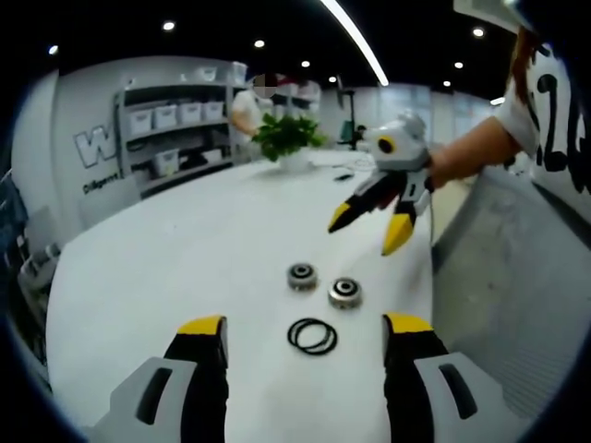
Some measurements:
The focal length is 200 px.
1. Which object, pixel <299, 147> or pixel <218, 342>, has more distance to the camera?
pixel <299, 147>
2. Report the point-to-point distance between pixel <217, 337> and pixel <166, 337>. Use cm. A rough figure will do. Digits only.
18
3. Pixel <166, 337> is it farther from camera than pixel <207, 75>?
No
4. Pixel <299, 147> from pixel <258, 350>, distance (cm)? A rough figure will do. Digits only.
85
5. Pixel <366, 370> is less than 28 cm from camera, true?
Yes
